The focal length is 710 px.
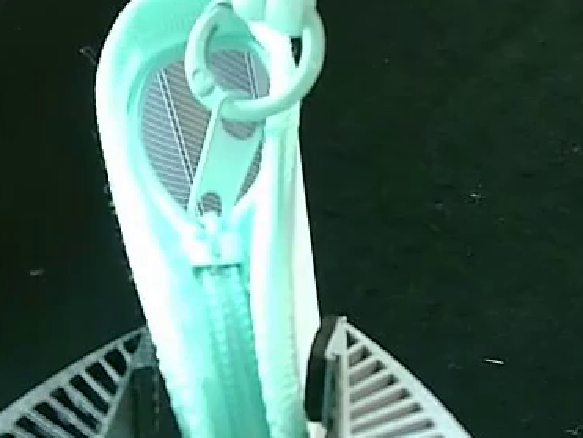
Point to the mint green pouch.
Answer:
(230, 402)

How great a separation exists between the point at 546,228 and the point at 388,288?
0.241 feet

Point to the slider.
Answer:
(219, 167)

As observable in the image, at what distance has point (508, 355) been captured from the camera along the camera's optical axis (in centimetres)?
31.3

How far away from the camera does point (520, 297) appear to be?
322mm

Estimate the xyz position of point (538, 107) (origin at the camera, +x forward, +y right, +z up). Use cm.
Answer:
(35.8, 11.8, 5.3)

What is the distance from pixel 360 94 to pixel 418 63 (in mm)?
34

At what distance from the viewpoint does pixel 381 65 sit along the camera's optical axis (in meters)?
0.389

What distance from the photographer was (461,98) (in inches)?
14.64

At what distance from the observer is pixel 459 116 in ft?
1.206

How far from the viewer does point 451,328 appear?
0.324m

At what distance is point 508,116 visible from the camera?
0.361 metres

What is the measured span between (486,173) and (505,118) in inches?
1.21

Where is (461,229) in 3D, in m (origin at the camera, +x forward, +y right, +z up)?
(0.342, 0.079, -0.005)

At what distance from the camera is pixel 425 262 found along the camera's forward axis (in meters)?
0.340

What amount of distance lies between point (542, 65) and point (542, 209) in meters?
0.079
